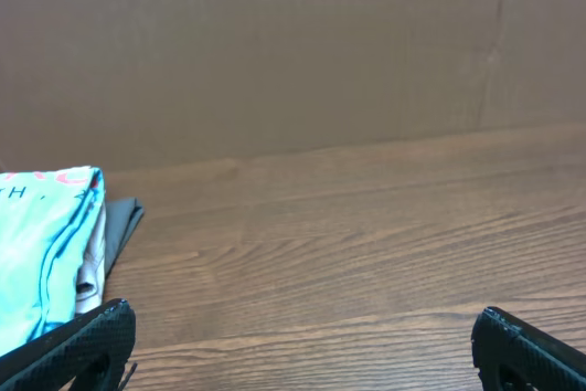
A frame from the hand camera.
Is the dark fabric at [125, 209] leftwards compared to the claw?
Yes
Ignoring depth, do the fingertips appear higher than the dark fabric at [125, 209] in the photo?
No
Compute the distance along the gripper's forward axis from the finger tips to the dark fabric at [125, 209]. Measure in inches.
~12.4 inches
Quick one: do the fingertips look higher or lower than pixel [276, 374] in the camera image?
Higher
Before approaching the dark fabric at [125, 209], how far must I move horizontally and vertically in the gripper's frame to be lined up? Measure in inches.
8.9 inches to the left, then 5.5 inches down
